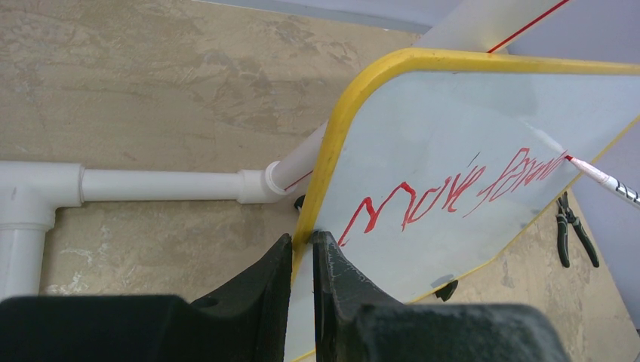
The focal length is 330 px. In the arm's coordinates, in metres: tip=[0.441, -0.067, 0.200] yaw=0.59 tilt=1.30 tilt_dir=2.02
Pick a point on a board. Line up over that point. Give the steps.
Board: at (441, 171)
Going straight down, the gripper lands at: (307, 236)
Gap right in the image ≈ 0.064 m
Gap up in the image ≈ 0.036 m
Image right, in the arm's axes = (cos(yaw), sin(yaw)) = (cos(0.59), sin(0.59)) = (0.831, 0.556)
Image up, in the arm's axes = (-sin(yaw), cos(yaw)) = (-0.556, 0.831)
Move = gap right · image right + gap up · image up = 0.064 · (0.831, 0.556) + 0.036 · (-0.556, 0.831) = (0.033, 0.066) m
Target = tip + move = (0.441, -0.067) + (0.033, 0.066) = (0.474, -0.001) m
Distance to move = √(0.033² + 0.066²) = 0.074 m
Lined up before moving (within 0.02 m)? 0.074 ≥ 0.02, so no
